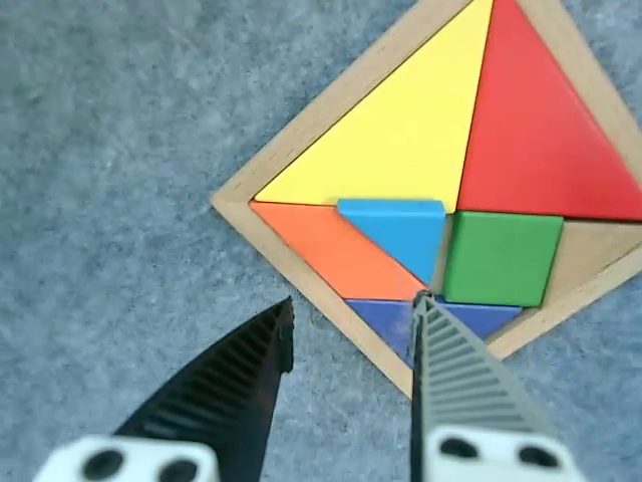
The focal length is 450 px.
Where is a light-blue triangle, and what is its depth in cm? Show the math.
Location: (406, 228)
Opposite edges: (380, 246), (417, 200)
Apparent size = √((417 − 380)² + (246 − 200)²) = 59 px
Physical size ≈ 2.0 cm
Distance from the camera = focal length × physical size ÷ apparent size = 450 × 2.0 ÷ 59 = 15.3 cm
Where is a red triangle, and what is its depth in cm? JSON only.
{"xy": [540, 158], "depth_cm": 14.8}
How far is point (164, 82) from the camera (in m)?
0.15
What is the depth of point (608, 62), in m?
0.14
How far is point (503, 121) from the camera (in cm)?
14.4
